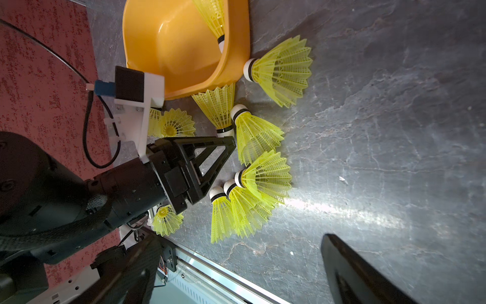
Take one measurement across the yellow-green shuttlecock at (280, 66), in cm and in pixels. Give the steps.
Actual size ≈ 6.0 cm
Endpoints: (271, 50), (297, 98)
Size in pixels = sqrt((297 - 271)^2 + (98 - 50)^2) = 55 px
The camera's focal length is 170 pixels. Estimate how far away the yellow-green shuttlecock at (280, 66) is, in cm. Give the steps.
Distance = focal length * actual size / size in pixels = 170 * 6.0 / 55 = 18.5 cm
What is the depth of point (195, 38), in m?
0.290
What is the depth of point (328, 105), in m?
0.191
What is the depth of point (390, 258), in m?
0.177
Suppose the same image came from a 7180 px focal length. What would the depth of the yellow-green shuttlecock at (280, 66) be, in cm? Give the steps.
Distance = focal length * actual size / size in pixels = 7180 * 6.0 / 55 = 783.3 cm
